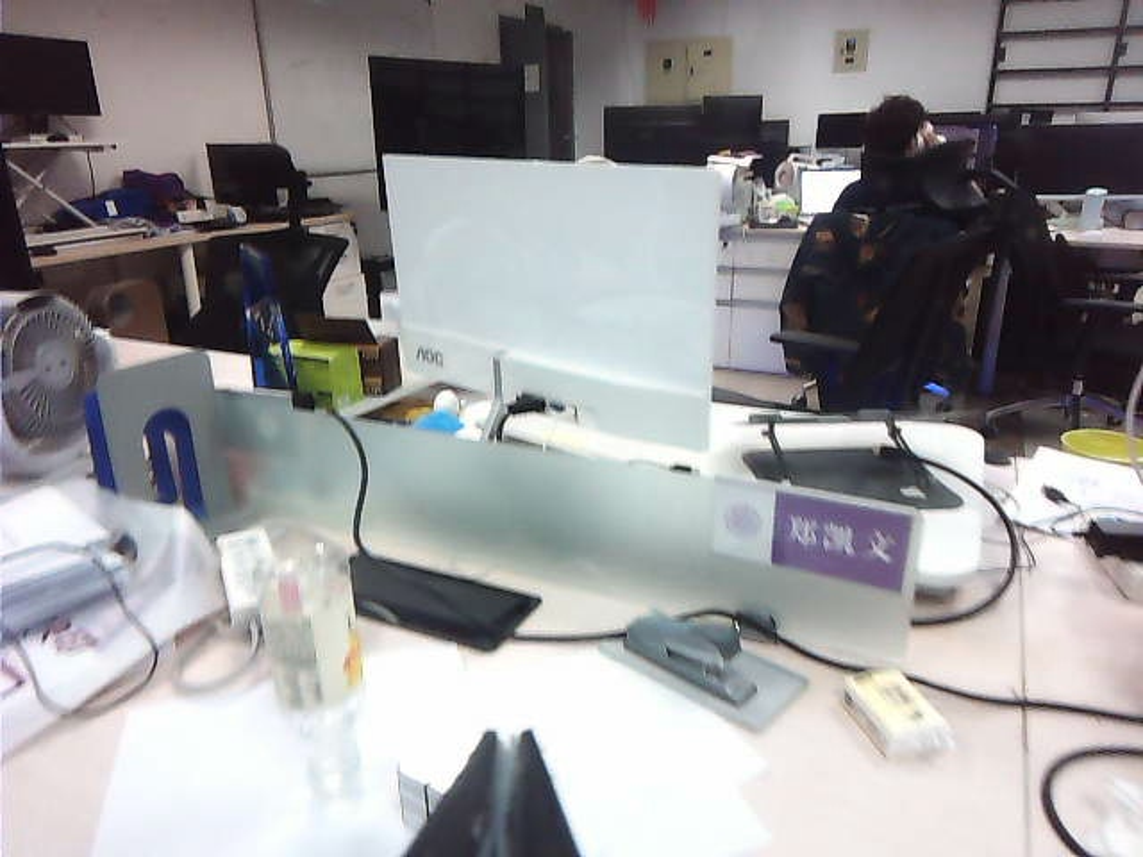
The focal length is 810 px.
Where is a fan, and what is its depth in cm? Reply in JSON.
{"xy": [54, 356], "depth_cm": 108.4}
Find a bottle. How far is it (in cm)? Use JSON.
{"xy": [308, 615], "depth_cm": 56.7}
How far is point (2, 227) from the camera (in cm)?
137.5
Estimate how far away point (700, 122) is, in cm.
465.4
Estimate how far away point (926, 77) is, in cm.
662.1
